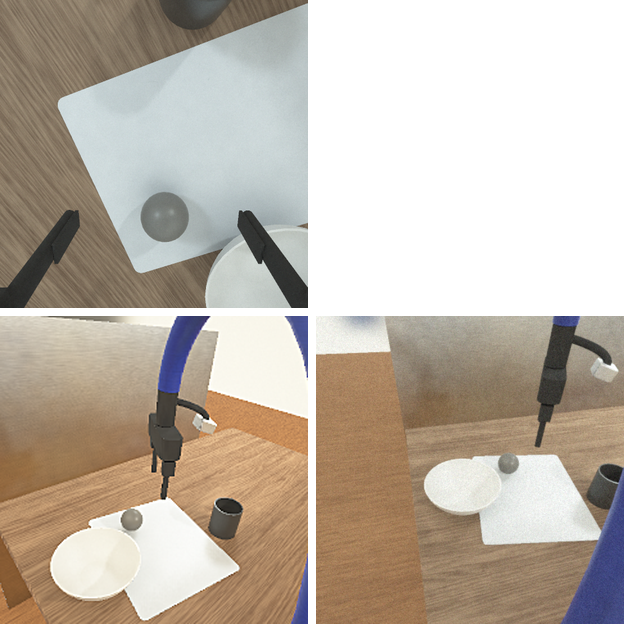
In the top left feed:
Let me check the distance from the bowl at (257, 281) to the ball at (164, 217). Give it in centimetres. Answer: My estimate is 19.4cm.
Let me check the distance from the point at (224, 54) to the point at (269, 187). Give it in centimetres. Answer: My estimate is 17.1cm.
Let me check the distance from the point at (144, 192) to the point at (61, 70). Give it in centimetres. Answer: My estimate is 17.2cm.
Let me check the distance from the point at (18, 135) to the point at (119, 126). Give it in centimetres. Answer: My estimate is 12.2cm.
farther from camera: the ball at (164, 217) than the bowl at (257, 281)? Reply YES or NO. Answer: NO
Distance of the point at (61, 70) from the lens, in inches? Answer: 10.2in.
